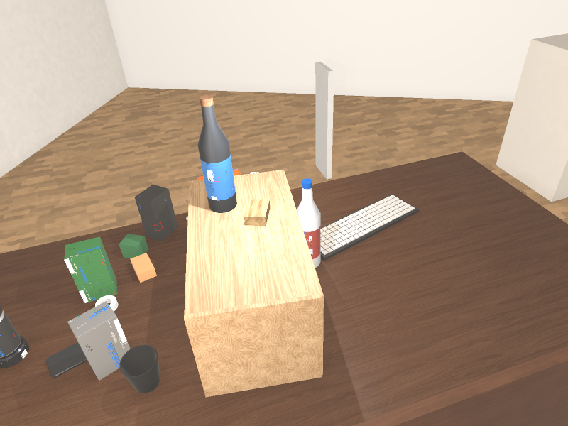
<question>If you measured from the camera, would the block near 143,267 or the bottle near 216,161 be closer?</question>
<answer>the bottle</answer>
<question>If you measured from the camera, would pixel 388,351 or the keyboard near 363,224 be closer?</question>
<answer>pixel 388,351</answer>
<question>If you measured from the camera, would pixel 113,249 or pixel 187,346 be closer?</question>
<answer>pixel 187,346</answer>
